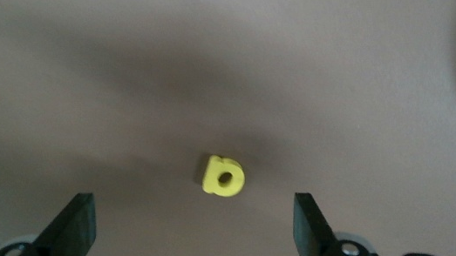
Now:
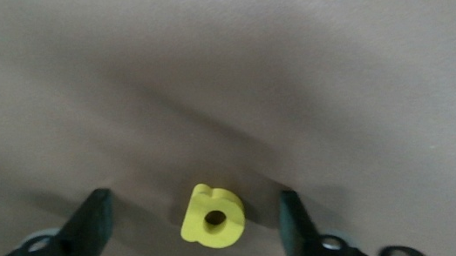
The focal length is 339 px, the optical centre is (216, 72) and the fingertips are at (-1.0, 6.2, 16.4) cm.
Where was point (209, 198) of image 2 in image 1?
[220, 164]
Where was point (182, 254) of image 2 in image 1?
[204, 201]
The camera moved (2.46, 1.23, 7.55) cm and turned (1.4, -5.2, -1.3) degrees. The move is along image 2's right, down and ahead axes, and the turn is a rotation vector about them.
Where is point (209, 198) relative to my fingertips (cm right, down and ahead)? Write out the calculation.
In image 1: (220, 164)
Lens distortion: small
With the camera's turn undone = (220, 164) rotated by (-1.4, 5.2, 1.3) degrees = (249, 174)
Parallax in x = 249 - 209 = 40 px
Pixels from centre = 249 - 216 = 33 px
Depth = (focal length * move right - pixels from centre * move ahead) / parallax = (339 * 2.46 - 33 * 7.55) / 40 = (833.94 - 249.15) / 40 = 584.79 / 40 = 14.6 cm
Right of the camera = (x - centre x) * depth / focal length = (209 - 216) * 14.6 / 339 = -0.3 cm
Down from the camera = (y - centre y) * depth / focal length = (198 - 72) * 14.6 / 339 = 5.4 cm
Offset = (right, down, depth) - fingertips = (-0.3, 5.4, 14.6) - (-1.0, 6.2, 16.4) = (0.7, -0.8, -1.8) cm
Would the fingertips close on that exact spot? yes
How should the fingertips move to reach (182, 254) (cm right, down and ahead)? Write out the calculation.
In image 1: (204, 201)
Lens distortion: small
With the camera's turn undone = (204, 201) rotated by (-1.4, 5.2, 1.3) degrees = (232, 211)
Parallax in x = 232 - 182 = 50 px
Pixels from centre = 232 - 216 = 16 px
Depth = (focal length * move right - pixels from centre * move ahead) / parallax = (339 * 2.46 - 16 * 7.55) / 50 = (833.94 - 120.8) / 50 = 713.14 / 50 = 14.3 cm
Right of the camera = (x - centre x) * depth / focal length = (182 - 216) * 14.3 / 339 = -1.4 cm
Down from the camera = (y - centre y) * depth / focal length = (254 - 72) * 14.3 / 339 = 7.7 cm
Offset = (right, down, depth) - fingertips = (-1.4, 7.7, 14.3) - (-1.0, 6.2, 16.4) = (-0.4, 1.5, -2.1) cm
Would the fingertips close on that exact spot? maybe
